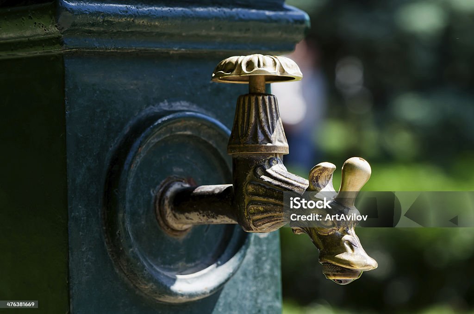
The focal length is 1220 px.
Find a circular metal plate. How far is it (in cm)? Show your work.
Position in the image: (138, 214)
Edges: (165, 116), (175, 301)
Span in the image = sqrt((175 - 165)**2 + (301 - 116)**2) = 185 px
True span ~ 12.2 cm
Depth = focal length * true span / span in the image = 1220 * 12.2 / 185 = 80.5 cm
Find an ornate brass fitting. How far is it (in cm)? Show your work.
Position in the image: (268, 176)
Edges: (213, 73), (349, 280)
Span in the image = sqrt((349 - 213)**2 + (280 - 73)**2) = 248 px
True span ~ 15.5 cm
Depth = focal length * true span / span in the image = 1220 * 15.5 / 248 = 76.2 cm
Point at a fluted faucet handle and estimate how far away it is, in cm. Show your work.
Position in the image: (256, 71)
Edges: (213, 72), (300, 71)
Span in the image = sqrt((300 - 213)**2 + (72 - 71)**2) = 87 px
True span ~ 5.3 cm
Depth = focal length * true span / span in the image = 1220 * 5.3 / 87 = 74.3 cm
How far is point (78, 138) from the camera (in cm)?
76.3
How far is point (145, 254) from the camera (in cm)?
79.5
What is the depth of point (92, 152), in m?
0.77
